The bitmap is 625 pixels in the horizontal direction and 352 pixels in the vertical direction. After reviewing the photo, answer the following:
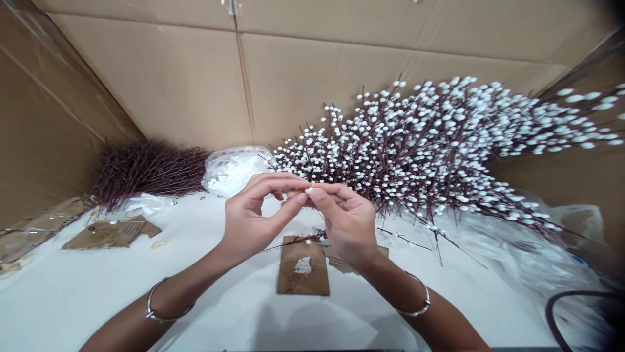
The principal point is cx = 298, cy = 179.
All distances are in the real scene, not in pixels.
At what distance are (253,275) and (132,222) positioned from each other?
334mm

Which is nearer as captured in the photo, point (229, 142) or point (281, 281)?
point (281, 281)

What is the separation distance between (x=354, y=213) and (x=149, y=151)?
584mm

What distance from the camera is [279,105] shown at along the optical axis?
16.67 inches

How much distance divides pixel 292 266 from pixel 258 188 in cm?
27.8

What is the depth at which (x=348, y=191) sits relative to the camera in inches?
7.09

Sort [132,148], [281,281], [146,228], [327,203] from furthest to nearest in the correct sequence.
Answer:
[132,148] → [146,228] → [281,281] → [327,203]

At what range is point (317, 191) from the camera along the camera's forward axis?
16.2 centimetres

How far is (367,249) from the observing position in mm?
153

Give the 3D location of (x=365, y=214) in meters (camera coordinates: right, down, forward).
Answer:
(0.073, 0.051, 0.167)

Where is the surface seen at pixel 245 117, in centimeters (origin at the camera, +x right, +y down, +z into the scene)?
(-15.7, -23.9, 45.2)

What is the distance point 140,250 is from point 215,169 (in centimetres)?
28.6

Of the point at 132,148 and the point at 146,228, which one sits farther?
the point at 132,148

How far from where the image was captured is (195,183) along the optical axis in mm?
472

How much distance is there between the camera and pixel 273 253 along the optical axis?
1.086 feet

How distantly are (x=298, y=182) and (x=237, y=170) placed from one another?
36.8 cm

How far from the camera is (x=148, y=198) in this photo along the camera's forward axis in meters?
0.422

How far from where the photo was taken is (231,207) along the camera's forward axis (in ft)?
0.471

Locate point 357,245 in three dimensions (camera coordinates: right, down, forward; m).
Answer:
(0.058, 0.087, 0.152)

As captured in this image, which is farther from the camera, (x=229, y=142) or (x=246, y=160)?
(x=229, y=142)

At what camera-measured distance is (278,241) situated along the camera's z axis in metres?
0.356

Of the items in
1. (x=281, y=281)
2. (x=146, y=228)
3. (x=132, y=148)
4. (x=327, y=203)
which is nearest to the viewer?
(x=327, y=203)

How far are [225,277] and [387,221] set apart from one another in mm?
421
